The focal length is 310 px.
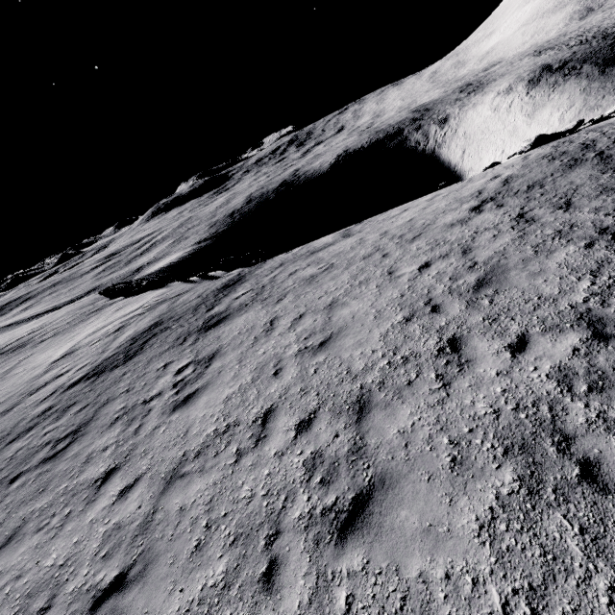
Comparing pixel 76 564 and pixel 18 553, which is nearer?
pixel 76 564

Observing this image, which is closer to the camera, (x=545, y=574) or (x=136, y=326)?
(x=545, y=574)

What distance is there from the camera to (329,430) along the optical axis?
5.59 meters

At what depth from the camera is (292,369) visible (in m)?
7.57

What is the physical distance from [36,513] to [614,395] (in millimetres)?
11351

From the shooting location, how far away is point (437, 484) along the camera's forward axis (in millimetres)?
4121

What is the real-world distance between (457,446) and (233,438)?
430 centimetres

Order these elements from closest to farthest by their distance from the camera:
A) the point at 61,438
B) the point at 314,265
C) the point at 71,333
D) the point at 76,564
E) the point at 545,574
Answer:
the point at 545,574
the point at 76,564
the point at 61,438
the point at 314,265
the point at 71,333

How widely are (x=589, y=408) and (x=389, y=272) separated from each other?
6.18 metres

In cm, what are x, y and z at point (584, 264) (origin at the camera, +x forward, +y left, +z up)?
(638, -575, 89)

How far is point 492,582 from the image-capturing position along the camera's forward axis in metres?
3.16

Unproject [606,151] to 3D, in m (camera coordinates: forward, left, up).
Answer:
(10.41, -10.14, 5.29)

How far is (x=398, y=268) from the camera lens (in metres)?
9.63

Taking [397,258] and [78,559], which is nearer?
[78,559]

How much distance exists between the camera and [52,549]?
5.99 metres

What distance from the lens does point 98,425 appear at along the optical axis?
30.4ft

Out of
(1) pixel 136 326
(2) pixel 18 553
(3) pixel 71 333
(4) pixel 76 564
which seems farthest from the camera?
(3) pixel 71 333

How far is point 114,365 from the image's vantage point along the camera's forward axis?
12898mm

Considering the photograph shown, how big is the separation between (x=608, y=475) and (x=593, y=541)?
791 mm

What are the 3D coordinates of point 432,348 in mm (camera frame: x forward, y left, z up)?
(6207, -2531, -824)

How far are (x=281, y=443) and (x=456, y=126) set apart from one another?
90.9 metres

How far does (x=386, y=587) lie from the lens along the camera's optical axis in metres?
3.47

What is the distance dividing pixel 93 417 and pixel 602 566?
11891mm
